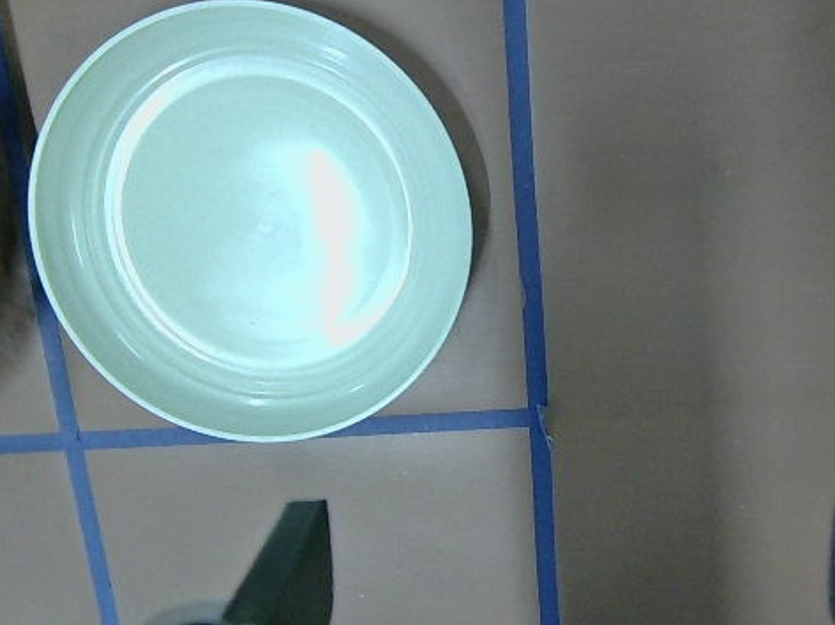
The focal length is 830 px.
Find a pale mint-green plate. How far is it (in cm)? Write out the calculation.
Position in the image: (249, 210)
Endpoints: (89, 59), (411, 381)
Size in pixels = √((411 - 89)² + (381 - 59)²) = 455 px
Actual size ≈ 19.9 cm
Depth = focal length × actual size / size in pixels = 830 × 19.9 / 455 = 36.3 cm
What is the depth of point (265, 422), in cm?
39.5
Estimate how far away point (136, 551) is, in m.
0.442
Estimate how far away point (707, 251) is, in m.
0.389
